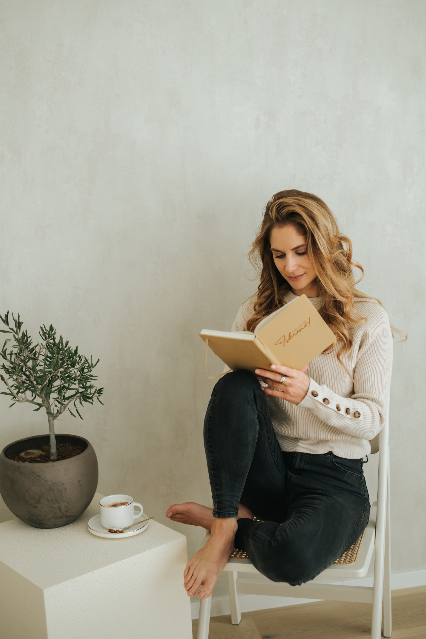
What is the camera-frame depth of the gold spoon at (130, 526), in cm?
109.8
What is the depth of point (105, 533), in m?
1.110
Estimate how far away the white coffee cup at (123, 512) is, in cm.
110.9
